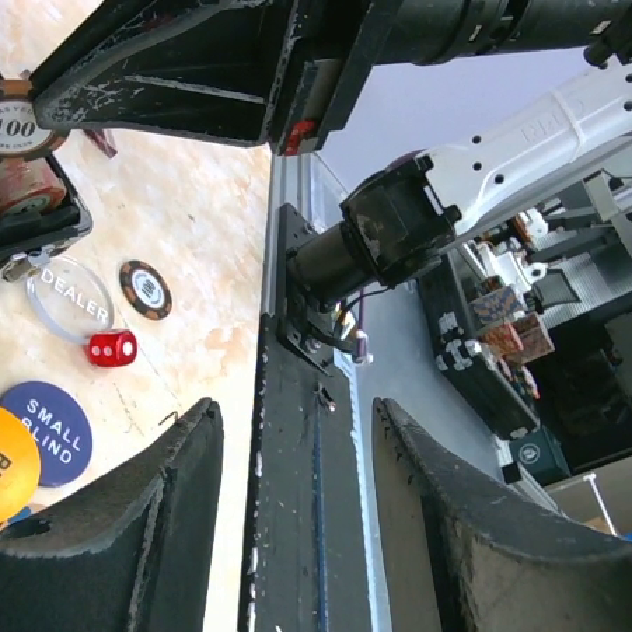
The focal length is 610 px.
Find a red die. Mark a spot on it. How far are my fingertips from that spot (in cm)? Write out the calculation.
Where the fingertips would meet: at (295, 412), depth ≈ 14.9 cm
Red die: at (111, 348), depth ≈ 29.9 cm
Ahead = object depth - fingertip depth = 29.9 - 14.9 = 15.0 cm
Right of the fingertips ≈ -9.1 cm
Down from the fingertips ≈ -1.2 cm
Straight-line distance = sqrt(ahead^2 + right^2 + down^2) = sqrt(15.0^2 + (-9.1)^2 + (-1.2)^2) = 17.6 cm
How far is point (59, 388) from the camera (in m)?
0.278
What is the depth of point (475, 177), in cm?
46.2
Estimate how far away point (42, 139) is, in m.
0.221
